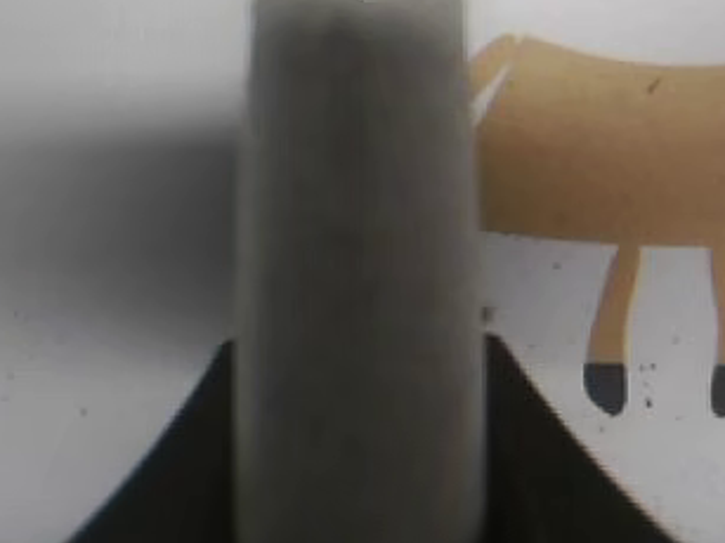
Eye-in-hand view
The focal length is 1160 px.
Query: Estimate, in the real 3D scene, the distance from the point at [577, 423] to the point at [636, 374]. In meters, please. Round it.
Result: 0.01 m
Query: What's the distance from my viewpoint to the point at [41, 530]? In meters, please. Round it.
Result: 0.16 m
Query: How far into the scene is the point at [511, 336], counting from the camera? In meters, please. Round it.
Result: 0.15 m
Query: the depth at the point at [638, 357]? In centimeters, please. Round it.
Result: 15 cm
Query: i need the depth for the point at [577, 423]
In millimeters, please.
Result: 155 mm
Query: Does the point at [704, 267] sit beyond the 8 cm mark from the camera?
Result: yes
